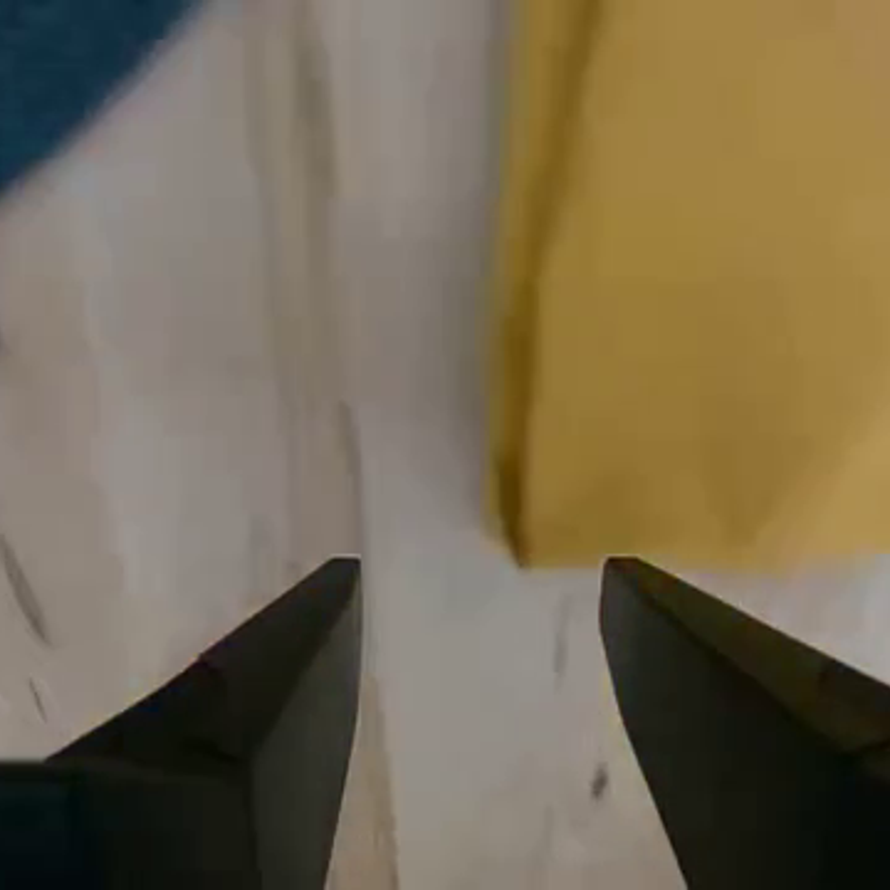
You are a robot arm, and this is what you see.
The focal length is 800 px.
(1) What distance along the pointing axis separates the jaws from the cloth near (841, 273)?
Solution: 1.9 inches more.
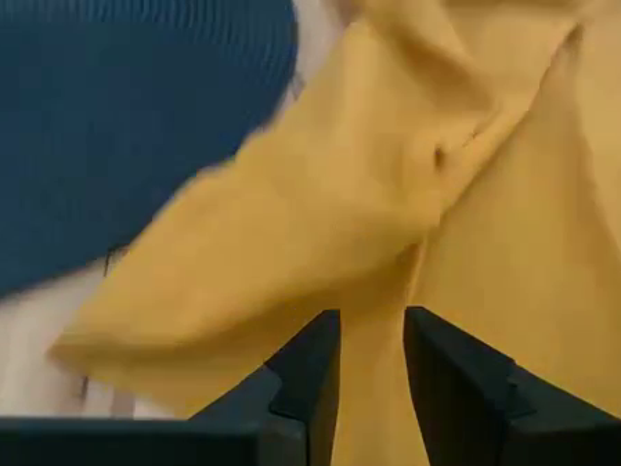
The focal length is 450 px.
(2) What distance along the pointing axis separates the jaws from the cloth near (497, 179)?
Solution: 5.0 inches more.
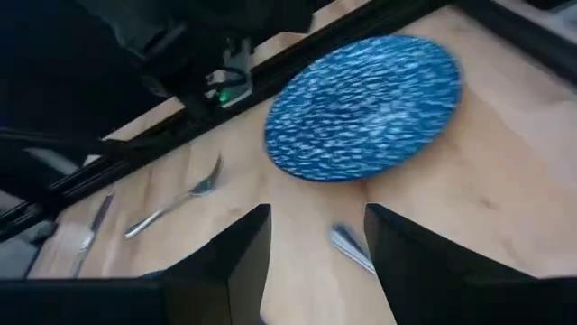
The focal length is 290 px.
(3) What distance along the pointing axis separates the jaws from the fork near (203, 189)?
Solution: 9.9 inches more.
